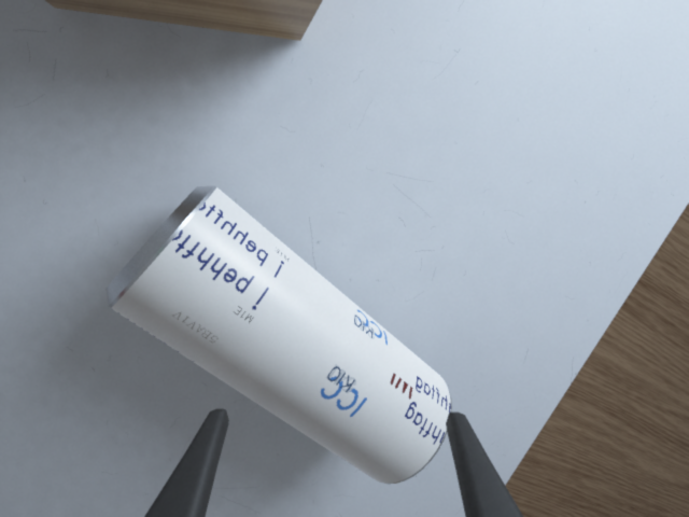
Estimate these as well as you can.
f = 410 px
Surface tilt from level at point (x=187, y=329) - 22 degrees
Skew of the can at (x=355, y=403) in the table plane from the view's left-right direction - 44 degrees
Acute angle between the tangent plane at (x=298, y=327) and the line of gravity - 65 degrees
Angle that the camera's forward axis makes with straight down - 20 degrees
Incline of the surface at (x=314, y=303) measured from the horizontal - 49 degrees
